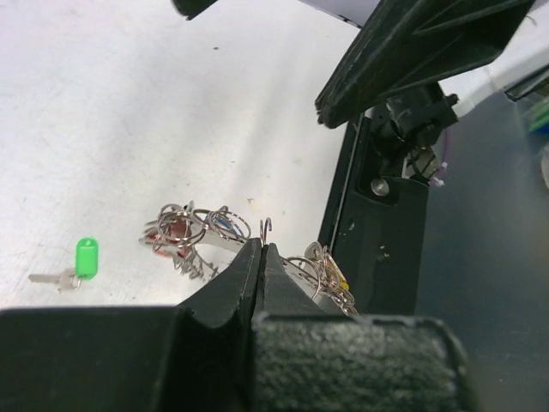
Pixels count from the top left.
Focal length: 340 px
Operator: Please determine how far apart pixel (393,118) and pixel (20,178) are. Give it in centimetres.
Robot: 48.4
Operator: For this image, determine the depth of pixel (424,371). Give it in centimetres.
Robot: 3.0
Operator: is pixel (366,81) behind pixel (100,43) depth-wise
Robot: No.
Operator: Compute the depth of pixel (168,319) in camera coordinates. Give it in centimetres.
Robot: 3.5
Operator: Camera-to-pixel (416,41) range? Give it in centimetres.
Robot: 13.5
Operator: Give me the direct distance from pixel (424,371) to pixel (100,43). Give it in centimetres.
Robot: 59.2
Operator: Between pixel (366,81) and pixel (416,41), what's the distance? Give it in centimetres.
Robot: 2.4
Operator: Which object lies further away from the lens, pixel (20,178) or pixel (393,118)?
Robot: pixel (393,118)
